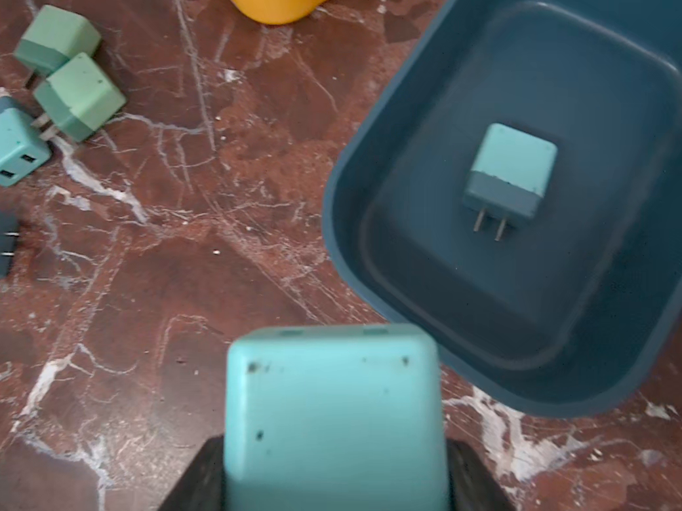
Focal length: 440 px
Width across the teal plug seen at <511, 168>, please.
I'd say 0.041 meters.
Which of the teal plug seen at <511, 168> and the dark blue bin is at the greater distance from the camera?
The dark blue bin, it's more distant.
